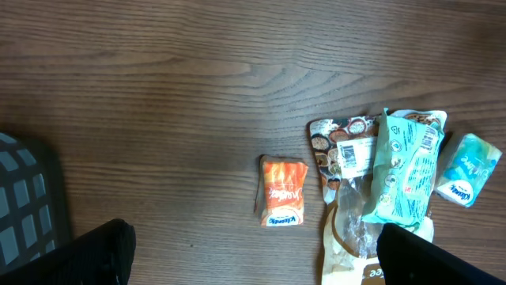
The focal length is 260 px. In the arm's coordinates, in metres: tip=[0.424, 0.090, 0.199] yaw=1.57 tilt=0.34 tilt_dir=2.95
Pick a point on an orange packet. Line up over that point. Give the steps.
Orange packet: at (283, 170)
Going straight down, the gripper lands at: (241, 151)
Error right in the picture ≈ 0.045 m
Error up in the picture ≈ -0.016 m
Picture right, in the arm's axes = (cos(yaw), sin(yaw)) = (cos(1.57), sin(1.57)) = (0.001, 1.000)
Picture up, in the arm's axes = (-sin(yaw), cos(yaw)) = (-1.000, 0.001)
Move = error right × picture right + error up × picture up = 0.045 × (0.001, 1.000) + (-0.016) × (-1.000, 0.001) = (0.016, 0.045) m
Goal = tip + move = (0.424, 0.090) + (0.016, 0.045) = (0.440, 0.135) m
Distance to move = √(0.016² + 0.045²) = 0.048 m
Lined up to begin with (within 0.02 m)? 0.048 ≥ 0.02, so no
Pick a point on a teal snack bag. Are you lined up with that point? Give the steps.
Teal snack bag: at (412, 134)
Going straight down, the gripper lands at: (241, 151)
Error right in the picture ≈ 0.175 m
Error up in the picture ≈ 0.024 m
Picture right, in the arm's axes = (cos(yaw), sin(yaw)) = (cos(1.57), sin(1.57)) = (0.001, 1.000)
Picture up, in the arm's axes = (-sin(yaw), cos(yaw)) = (-1.000, 0.001)
Move = error right × picture right + error up × picture up = 0.175 × (0.001, 1.000) + 0.024 × (-1.000, 0.001) = (-0.024, 0.175) m
Goal = tip + move = (0.424, 0.090) + (-0.024, 0.175) = (0.400, 0.265) m
Distance to move = √((-0.024)² + 0.175²) = 0.177 m
Lined up (within 0.02 m)? 0.177 ≥ 0.02, so no
